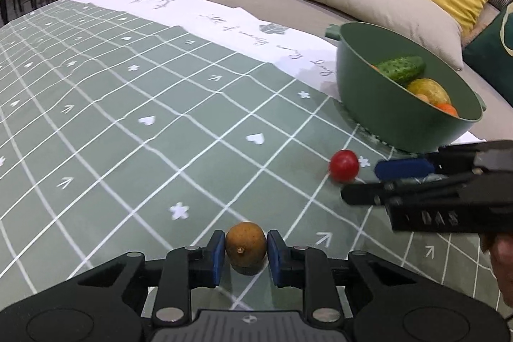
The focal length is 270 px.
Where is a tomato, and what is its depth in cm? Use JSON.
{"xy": [344, 164], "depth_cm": 20.9}
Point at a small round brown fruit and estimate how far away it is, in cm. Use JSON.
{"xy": [245, 245], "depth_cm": 14.6}
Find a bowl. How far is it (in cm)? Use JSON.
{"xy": [372, 102], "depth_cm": 22.3}
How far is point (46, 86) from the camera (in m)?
0.261
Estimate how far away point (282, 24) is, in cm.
43.3
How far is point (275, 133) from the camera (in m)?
0.249
